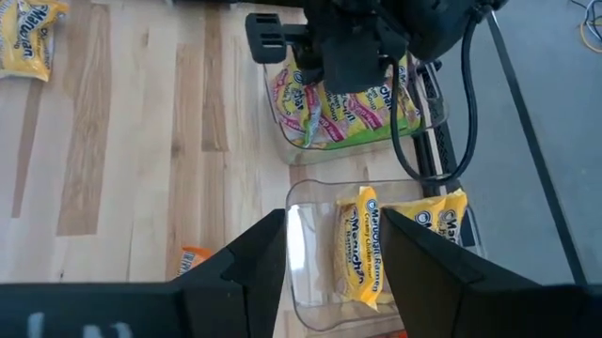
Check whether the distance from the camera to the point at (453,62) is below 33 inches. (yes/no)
No

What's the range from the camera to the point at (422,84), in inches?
19.7 inches

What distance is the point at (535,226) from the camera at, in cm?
150.6 centimeters

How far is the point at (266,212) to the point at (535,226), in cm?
162.4 centimeters

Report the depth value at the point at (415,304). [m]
0.078 meters

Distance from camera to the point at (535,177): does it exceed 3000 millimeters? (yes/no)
No

